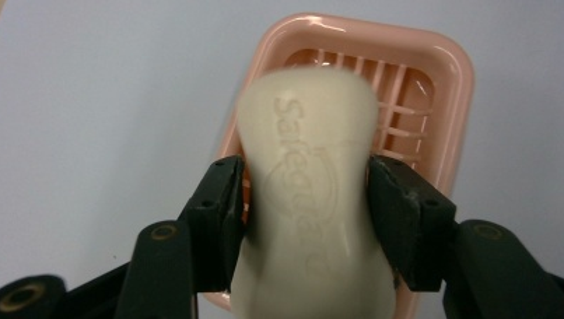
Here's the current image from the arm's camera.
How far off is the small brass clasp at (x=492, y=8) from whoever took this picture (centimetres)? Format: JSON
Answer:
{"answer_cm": null}
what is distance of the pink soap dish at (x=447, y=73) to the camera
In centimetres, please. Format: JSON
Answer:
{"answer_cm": 10.9}
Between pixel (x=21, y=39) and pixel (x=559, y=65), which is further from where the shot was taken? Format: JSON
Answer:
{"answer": "pixel (x=21, y=39)"}
